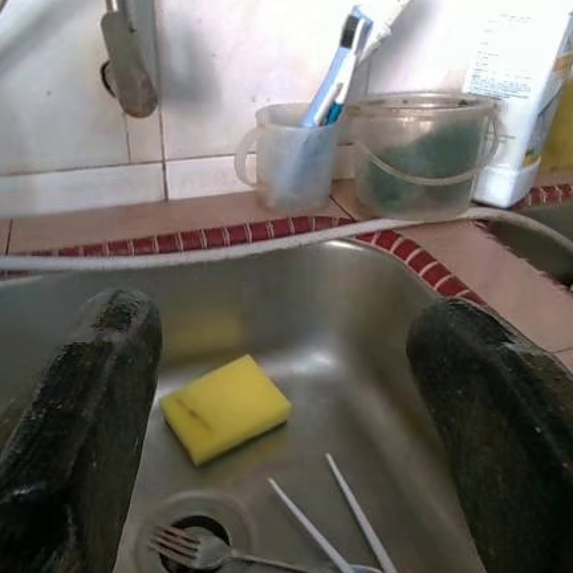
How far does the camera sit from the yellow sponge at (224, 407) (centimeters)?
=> The depth is 45.4 cm.
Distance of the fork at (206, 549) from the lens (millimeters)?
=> The depth is 385 mm.
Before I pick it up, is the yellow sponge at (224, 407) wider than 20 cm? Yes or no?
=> No
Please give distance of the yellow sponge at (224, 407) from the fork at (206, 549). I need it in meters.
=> They're about 0.112 m apart.
